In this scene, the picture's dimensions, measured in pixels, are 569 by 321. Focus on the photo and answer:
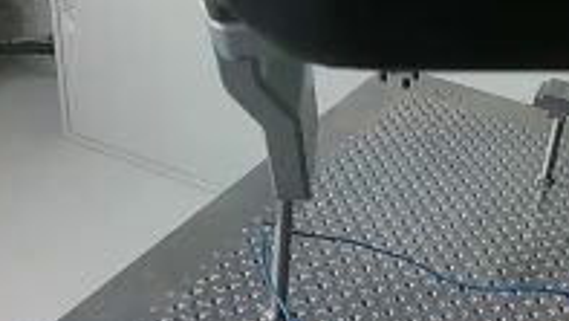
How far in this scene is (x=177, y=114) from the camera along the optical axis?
1963 mm

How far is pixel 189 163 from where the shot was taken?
201.4cm

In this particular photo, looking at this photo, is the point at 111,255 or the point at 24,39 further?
the point at 24,39

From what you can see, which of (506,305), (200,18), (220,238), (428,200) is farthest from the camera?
(200,18)

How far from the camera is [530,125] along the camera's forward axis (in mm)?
962

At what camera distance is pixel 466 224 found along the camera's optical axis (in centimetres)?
79.0

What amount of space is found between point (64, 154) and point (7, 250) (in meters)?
0.364

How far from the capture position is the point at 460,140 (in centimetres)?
92.4

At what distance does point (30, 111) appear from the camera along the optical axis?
2283 millimetres

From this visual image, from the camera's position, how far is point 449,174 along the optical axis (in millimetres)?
865

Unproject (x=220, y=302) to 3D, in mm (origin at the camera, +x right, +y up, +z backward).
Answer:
(-48, -108, -689)

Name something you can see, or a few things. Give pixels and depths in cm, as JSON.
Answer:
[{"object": "thin upright metal post", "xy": [278, 270], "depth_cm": 64.7}]

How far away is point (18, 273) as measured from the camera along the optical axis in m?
1.756

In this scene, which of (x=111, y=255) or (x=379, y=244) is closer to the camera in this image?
(x=379, y=244)

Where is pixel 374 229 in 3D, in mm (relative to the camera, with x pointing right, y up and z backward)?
(79, -62, -779)

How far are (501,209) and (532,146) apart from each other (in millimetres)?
140

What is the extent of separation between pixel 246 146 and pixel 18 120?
0.663 meters

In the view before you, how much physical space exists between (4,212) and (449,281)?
140.3cm
